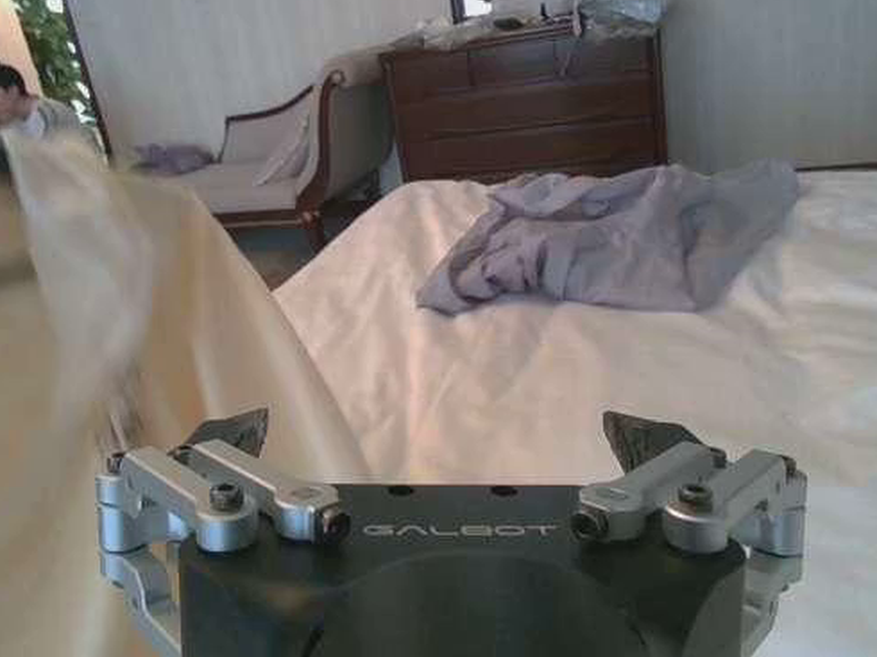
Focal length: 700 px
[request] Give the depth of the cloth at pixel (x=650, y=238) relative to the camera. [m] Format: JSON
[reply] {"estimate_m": 0.963}
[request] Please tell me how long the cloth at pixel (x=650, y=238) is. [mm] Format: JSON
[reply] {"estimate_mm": 468}
